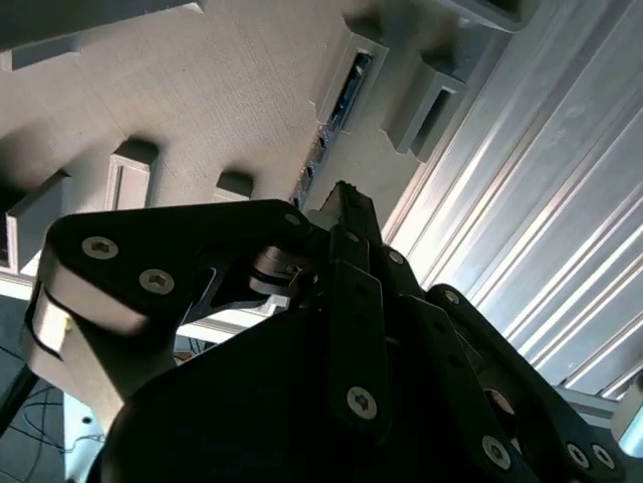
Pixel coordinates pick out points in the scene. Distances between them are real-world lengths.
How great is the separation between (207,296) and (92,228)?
3.1 centimetres

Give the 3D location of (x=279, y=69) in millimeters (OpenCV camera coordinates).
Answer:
(-17, -72, 170)

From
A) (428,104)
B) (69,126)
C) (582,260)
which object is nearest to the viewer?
(428,104)

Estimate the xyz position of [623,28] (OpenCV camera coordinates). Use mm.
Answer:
(130, -90, 169)

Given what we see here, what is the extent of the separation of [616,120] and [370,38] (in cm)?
13.6

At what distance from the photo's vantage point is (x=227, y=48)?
16.4cm

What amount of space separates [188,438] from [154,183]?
16.4 cm

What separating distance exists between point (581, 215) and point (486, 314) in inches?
3.34

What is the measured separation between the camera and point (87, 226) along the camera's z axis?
0.266 ft

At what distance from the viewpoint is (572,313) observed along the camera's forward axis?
0.269 metres

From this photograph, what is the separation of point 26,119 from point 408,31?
17.2 centimetres

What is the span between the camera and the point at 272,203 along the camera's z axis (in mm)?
120

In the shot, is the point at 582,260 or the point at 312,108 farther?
the point at 582,260

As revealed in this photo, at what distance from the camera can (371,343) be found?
0.266 ft

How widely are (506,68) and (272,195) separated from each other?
0.406ft

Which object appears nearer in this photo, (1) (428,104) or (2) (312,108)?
(1) (428,104)

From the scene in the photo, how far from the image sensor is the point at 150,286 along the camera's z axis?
0.248 feet

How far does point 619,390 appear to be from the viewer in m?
0.321

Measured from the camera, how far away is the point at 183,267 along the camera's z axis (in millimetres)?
84

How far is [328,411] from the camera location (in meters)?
0.063

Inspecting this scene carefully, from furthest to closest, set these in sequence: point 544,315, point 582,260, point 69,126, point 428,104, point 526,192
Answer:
point 544,315 → point 582,260 → point 526,192 → point 69,126 → point 428,104

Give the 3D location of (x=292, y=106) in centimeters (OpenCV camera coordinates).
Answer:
(-1.2, -5.9, 17.9)
